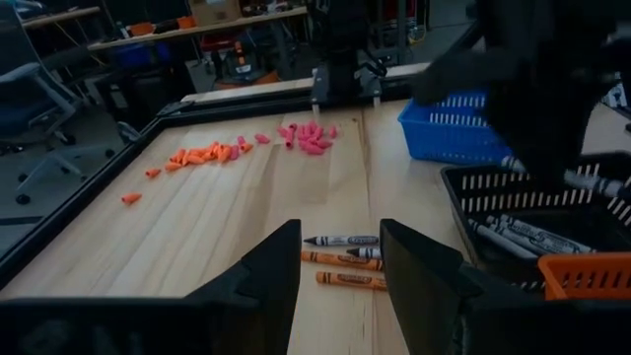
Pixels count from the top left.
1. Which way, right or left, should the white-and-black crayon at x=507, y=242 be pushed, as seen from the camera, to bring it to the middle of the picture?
Left
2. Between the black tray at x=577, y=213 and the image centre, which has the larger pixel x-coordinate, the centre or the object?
The object
